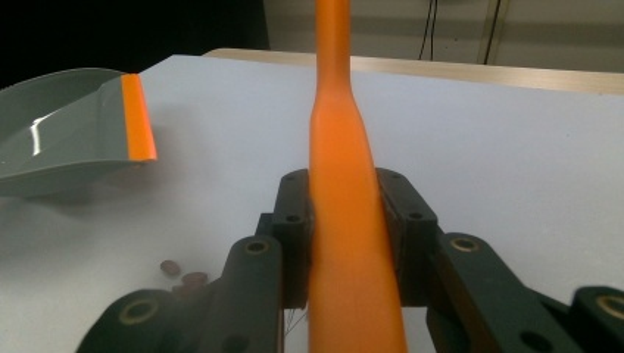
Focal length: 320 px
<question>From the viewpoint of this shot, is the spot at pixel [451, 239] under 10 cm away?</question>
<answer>Yes.</answer>
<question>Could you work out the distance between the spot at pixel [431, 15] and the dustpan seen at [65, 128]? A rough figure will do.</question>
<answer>131 cm.</answer>
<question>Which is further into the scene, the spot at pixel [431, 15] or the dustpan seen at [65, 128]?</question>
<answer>The spot at pixel [431, 15].</answer>
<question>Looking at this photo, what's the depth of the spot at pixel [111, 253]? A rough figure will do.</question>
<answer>22 cm.</answer>
